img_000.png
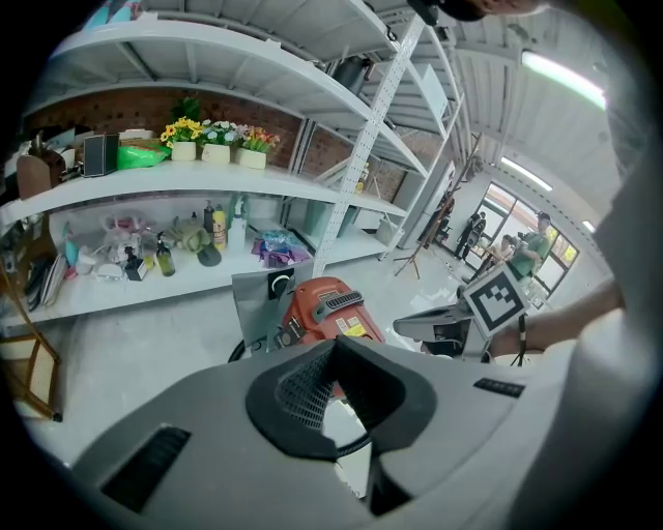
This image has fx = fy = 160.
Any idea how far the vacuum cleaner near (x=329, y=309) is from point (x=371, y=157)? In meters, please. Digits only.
1.73

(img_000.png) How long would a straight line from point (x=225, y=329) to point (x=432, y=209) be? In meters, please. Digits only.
2.76

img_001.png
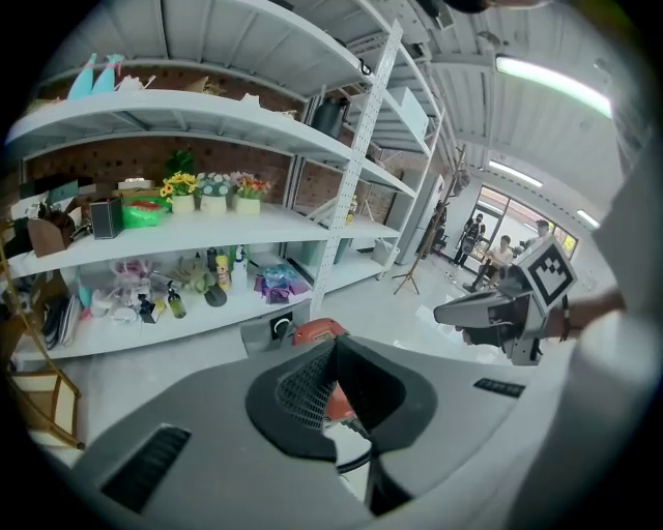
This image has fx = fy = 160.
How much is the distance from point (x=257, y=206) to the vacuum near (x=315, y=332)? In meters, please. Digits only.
0.66

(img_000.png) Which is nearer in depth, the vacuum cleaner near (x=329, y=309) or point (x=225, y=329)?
vacuum cleaner near (x=329, y=309)

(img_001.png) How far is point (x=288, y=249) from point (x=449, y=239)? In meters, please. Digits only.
4.80

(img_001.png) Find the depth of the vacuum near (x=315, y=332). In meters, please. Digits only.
0.44

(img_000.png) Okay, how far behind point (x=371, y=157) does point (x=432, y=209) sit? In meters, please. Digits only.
0.65

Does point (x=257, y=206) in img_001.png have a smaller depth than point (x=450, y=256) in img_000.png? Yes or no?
Yes

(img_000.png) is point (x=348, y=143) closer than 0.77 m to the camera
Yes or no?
No

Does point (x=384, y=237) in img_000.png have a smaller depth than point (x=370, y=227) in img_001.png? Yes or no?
No

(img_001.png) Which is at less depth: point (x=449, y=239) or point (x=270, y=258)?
point (x=270, y=258)

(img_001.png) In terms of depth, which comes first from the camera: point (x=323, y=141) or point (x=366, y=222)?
point (x=323, y=141)

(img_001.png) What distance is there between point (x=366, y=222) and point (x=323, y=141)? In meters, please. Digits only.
0.99

